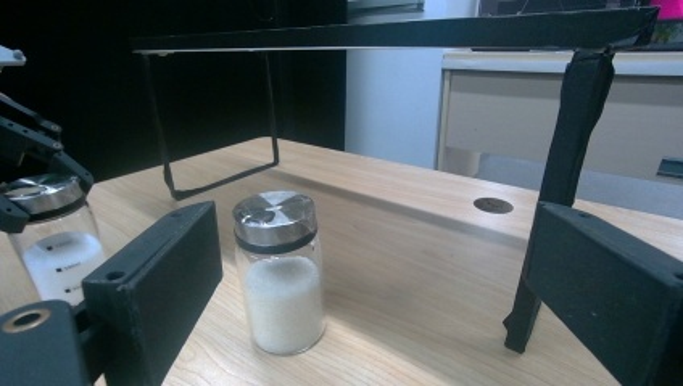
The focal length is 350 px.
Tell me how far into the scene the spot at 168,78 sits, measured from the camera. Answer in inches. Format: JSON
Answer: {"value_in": 46.9}
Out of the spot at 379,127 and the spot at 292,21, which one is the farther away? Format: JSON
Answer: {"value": "spot at 379,127"}
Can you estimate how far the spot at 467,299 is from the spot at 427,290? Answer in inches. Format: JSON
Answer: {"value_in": 1.8}
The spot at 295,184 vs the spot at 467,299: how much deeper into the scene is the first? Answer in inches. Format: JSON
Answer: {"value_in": 14.2}
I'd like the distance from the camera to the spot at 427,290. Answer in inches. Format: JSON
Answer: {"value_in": 16.5}
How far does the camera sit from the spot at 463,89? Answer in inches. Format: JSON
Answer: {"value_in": 66.3}
